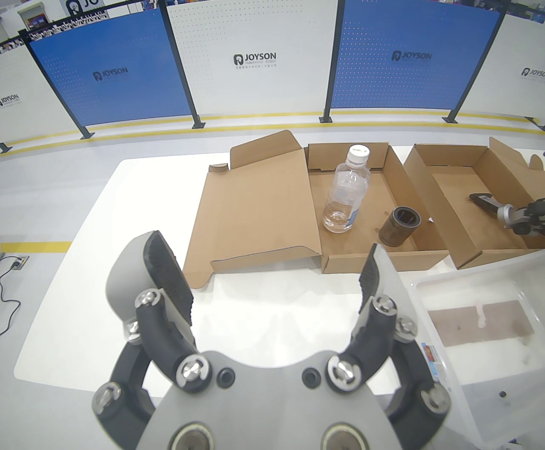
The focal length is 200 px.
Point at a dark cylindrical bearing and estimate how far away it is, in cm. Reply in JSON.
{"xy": [403, 219], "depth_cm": 38.4}
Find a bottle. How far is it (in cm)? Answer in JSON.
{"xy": [351, 182], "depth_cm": 32.5}
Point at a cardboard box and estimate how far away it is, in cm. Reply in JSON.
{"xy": [443, 174], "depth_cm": 52.5}
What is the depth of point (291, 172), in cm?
47.4
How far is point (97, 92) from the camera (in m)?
2.072
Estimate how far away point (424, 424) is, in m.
0.055
